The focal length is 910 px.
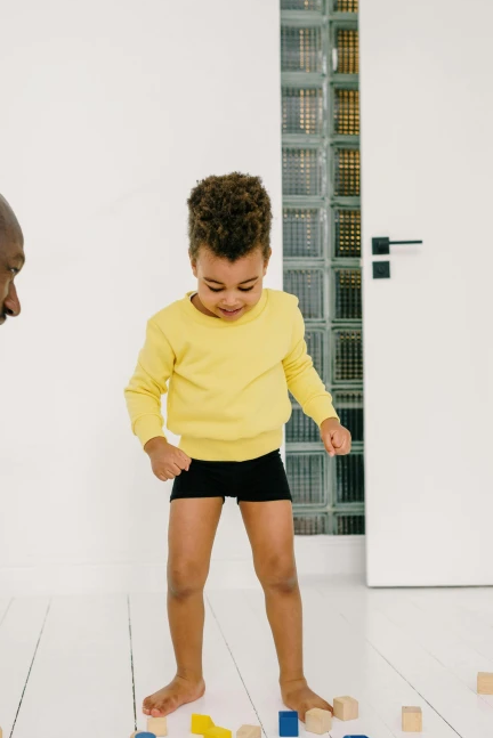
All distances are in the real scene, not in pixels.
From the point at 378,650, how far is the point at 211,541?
1.82 feet

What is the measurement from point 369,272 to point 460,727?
1.57 meters

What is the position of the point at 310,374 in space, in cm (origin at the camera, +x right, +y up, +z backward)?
(14, -1, -196)

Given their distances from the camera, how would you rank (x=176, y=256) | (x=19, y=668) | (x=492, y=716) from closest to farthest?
(x=492, y=716), (x=19, y=668), (x=176, y=256)

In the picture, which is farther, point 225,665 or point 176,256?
point 176,256

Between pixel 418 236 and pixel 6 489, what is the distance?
152cm

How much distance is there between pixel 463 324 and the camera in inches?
115

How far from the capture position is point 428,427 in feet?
9.53

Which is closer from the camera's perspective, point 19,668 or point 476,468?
point 19,668

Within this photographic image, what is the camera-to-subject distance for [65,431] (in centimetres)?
286

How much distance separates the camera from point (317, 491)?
305 cm

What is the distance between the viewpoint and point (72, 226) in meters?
2.87

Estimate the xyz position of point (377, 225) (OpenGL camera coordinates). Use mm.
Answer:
(412, 453, -2889)

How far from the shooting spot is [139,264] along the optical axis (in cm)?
288

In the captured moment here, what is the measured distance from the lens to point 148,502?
287 cm

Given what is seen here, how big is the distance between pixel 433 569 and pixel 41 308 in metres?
1.49

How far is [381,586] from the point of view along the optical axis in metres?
2.87

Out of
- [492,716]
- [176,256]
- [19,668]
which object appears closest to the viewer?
[492,716]

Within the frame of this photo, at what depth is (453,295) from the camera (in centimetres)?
291

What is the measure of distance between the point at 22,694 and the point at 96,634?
1.65ft

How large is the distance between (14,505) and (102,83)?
4.45 feet

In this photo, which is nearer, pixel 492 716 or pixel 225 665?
pixel 492 716

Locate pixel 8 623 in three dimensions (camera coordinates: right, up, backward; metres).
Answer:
(-0.65, -0.70, -2.48)
